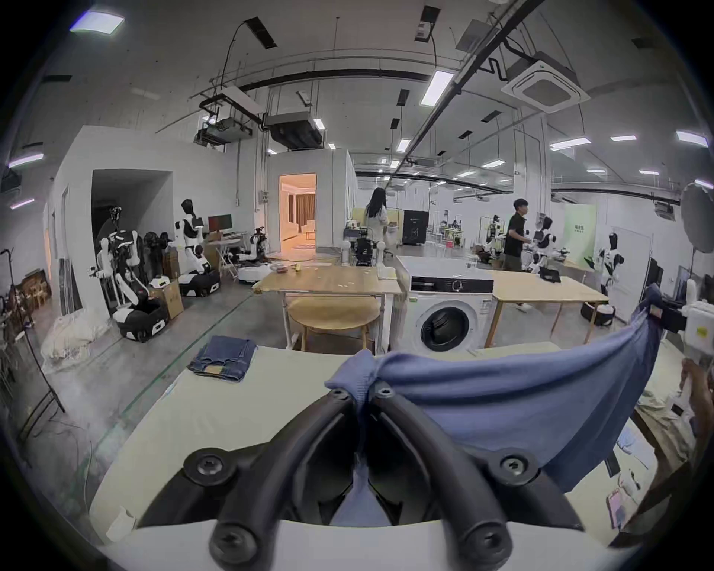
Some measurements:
> What's the camera's distance to pixel (218, 122) in metres? Digits only.
3.16
> Quick one: depth of pixel (173, 294) in metres? Digits only.
2.08
> Looking at this photo, what's the depth of pixel (239, 115) in metres? Digits only.
3.66
> How far back from the lens is pixel (244, 213) in metres? Digits only.
4.99
> Tell me how far into the scene pixel (487, 260) sits, measured from the camera. Use metres. Digits only.
5.55
> the depth at pixel (341, 362) in metres? Digits only.
0.88
